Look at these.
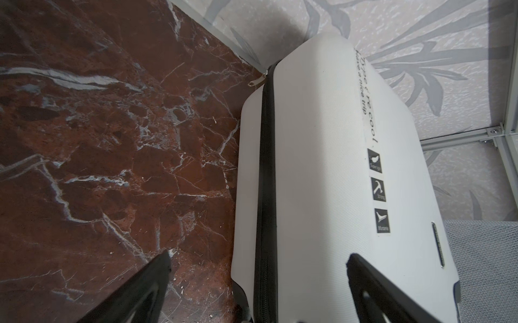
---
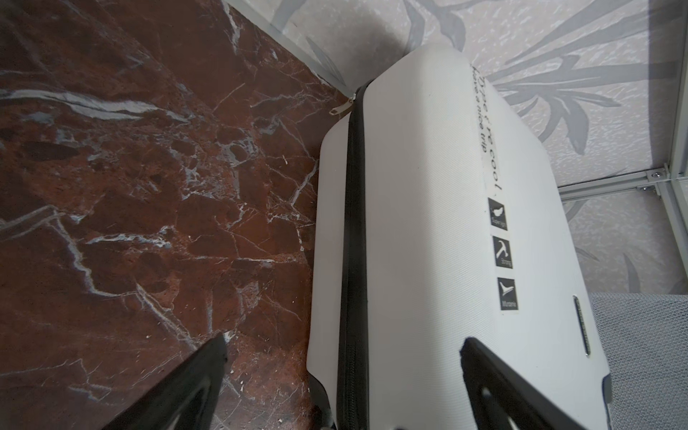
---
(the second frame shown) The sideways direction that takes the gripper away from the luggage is left.
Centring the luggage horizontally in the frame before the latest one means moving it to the left.
